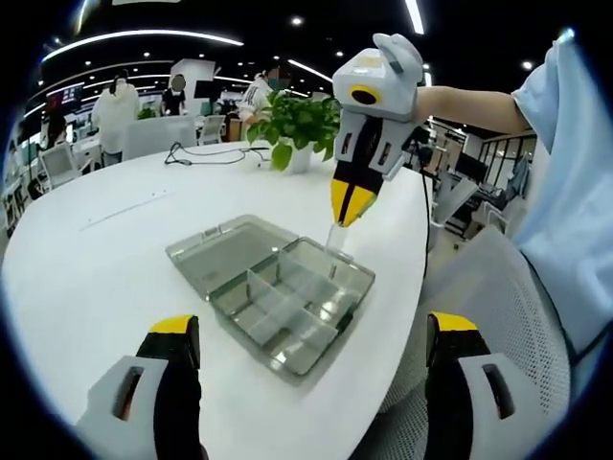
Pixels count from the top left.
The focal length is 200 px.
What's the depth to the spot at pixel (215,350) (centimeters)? 16.0 centimeters
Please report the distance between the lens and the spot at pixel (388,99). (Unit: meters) 0.135 meters
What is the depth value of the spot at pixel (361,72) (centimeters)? 12.1 centimeters
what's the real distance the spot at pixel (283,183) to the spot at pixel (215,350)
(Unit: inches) 20.0 inches
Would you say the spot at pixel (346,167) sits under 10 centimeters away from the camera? no
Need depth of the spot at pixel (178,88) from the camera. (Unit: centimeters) 238.5 centimeters
